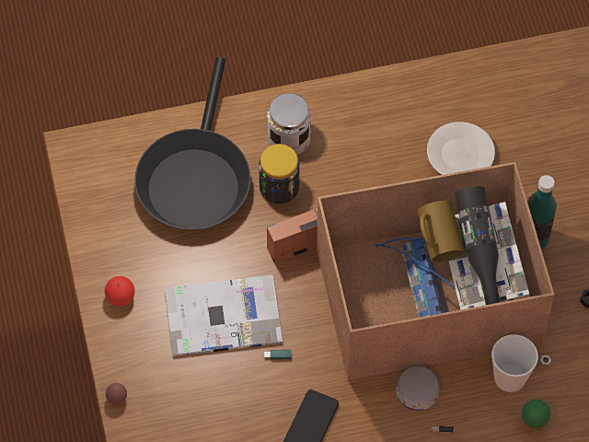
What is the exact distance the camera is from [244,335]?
428.6cm

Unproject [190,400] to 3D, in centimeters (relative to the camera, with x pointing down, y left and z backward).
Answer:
(35.4, 20.5, -422.9)

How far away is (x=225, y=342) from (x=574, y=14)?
193.9 cm

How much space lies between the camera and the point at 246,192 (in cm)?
440.5

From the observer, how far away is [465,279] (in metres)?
4.191

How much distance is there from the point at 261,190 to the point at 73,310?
109.5 centimetres

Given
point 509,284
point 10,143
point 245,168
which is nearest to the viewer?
point 509,284

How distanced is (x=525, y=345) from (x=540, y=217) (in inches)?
10.42

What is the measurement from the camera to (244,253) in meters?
4.387

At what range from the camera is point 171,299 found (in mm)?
4324

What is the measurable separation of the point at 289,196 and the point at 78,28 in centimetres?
154.2

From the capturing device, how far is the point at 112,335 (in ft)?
14.097

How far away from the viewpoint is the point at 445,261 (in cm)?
420.9

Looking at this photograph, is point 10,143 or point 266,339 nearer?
point 266,339

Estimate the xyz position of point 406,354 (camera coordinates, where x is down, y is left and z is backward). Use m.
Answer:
(0.261, -0.219, -4.197)

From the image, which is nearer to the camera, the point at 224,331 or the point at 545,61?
the point at 224,331

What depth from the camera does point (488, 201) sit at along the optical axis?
14.272 ft
